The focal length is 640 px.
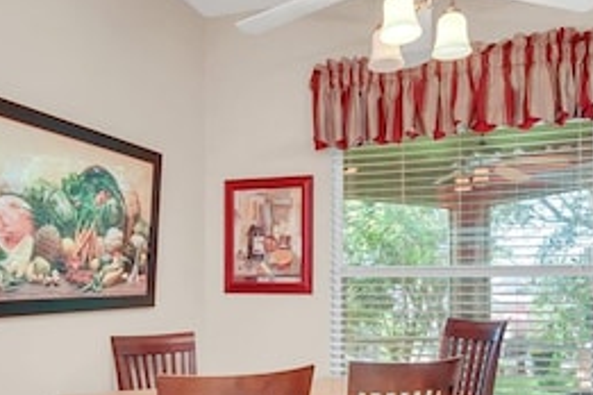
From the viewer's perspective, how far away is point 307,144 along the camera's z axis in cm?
342

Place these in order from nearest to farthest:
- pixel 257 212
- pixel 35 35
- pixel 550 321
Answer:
1. pixel 35 35
2. pixel 550 321
3. pixel 257 212

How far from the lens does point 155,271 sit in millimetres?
3017

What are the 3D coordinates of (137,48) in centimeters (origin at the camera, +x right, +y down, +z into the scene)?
(-72, -65, 307)

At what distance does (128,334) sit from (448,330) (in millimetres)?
1433

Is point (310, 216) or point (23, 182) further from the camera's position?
point (310, 216)

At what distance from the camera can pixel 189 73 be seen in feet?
11.4

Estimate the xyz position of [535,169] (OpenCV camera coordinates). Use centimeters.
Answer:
(112, -12, 303)

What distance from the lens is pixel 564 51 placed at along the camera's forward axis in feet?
9.47

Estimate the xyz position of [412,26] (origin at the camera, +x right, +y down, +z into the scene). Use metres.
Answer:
(0.33, -0.47, 1.91)

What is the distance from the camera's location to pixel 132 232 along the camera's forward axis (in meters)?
2.84

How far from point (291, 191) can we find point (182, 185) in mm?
561

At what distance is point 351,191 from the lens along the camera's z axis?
3357mm

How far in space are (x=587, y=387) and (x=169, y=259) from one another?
2.07m

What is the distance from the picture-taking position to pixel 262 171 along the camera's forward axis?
11.4ft

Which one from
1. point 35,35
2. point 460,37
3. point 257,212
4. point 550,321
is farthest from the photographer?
point 257,212

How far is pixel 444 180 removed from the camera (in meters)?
3.22

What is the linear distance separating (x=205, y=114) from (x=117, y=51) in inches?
30.0

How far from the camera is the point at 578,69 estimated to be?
112 inches

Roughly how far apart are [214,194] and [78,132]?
43.2 inches

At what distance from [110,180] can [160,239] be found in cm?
51

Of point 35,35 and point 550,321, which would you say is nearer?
point 35,35
